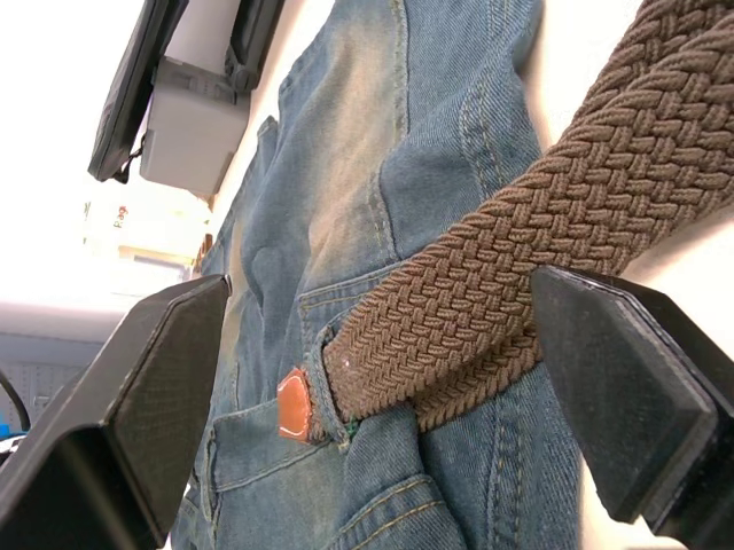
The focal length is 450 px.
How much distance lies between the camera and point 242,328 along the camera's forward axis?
0.368m

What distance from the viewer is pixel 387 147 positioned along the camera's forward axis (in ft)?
0.685

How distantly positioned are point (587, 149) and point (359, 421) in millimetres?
108

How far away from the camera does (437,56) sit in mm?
187

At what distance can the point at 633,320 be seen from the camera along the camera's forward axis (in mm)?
66

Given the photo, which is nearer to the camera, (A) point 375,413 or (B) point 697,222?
(B) point 697,222

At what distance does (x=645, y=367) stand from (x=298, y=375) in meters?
0.140

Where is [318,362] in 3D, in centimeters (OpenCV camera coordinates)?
(-1.7, 3.3, 16.1)

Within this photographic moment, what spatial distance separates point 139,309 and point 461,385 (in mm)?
83

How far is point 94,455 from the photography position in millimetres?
56

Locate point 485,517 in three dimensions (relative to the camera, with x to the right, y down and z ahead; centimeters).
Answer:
(3.1, 6.3, 11.4)

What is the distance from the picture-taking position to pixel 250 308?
1.170 feet

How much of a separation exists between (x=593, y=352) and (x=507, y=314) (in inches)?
1.33

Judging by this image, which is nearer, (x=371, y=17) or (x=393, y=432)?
(x=393, y=432)

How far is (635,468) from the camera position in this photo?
0.065m

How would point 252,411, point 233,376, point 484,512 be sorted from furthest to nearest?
point 233,376 > point 252,411 > point 484,512

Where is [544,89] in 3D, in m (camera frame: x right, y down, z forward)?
(0.052, -0.053, 0.130)

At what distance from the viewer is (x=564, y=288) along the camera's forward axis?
8.3 cm

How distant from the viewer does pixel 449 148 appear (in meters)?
0.143

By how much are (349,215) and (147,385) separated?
155 millimetres

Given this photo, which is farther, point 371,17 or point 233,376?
point 233,376

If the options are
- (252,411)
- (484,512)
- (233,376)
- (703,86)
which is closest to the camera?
(703,86)
